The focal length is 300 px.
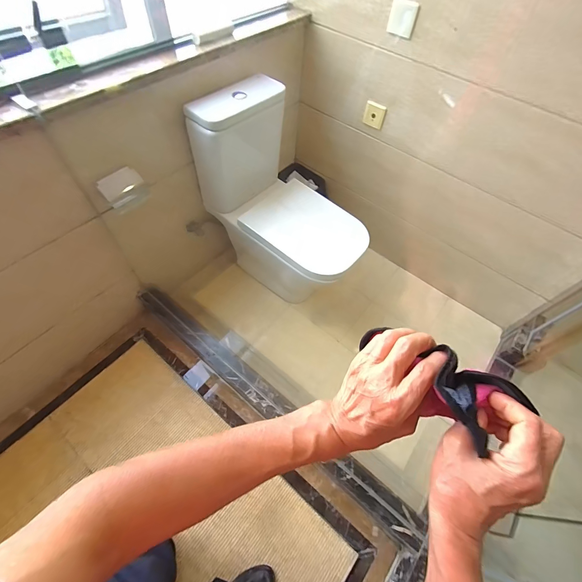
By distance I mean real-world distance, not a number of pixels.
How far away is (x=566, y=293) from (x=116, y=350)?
1.827 metres

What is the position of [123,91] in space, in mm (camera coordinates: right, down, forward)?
(-438, -523, 794)

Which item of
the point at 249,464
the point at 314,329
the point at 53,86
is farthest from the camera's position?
the point at 314,329

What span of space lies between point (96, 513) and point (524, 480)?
0.311m

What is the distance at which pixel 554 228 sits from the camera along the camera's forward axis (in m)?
1.085

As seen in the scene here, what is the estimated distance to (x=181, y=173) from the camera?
1.132 metres

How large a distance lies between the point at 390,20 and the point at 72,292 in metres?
1.367

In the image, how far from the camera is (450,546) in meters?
0.244

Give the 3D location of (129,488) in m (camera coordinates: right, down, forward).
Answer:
(-0.120, 0.147, 0.226)

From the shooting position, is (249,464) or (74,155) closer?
(249,464)

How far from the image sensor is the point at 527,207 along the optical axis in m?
1.122

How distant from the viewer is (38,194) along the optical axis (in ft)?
2.642

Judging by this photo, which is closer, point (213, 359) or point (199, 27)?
point (199, 27)

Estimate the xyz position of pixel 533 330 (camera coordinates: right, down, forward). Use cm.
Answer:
(105.1, 17.1, 131.5)

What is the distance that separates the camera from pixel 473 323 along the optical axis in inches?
59.11

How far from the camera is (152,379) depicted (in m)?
1.238

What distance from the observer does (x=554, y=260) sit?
1.137 m

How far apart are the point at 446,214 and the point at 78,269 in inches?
58.63

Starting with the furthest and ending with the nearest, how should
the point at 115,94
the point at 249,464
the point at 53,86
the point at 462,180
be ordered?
the point at 462,180, the point at 115,94, the point at 53,86, the point at 249,464

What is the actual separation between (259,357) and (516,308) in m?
1.156

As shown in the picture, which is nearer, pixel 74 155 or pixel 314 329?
pixel 74 155

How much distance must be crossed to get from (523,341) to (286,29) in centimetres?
154.9

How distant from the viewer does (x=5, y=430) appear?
108.8 centimetres
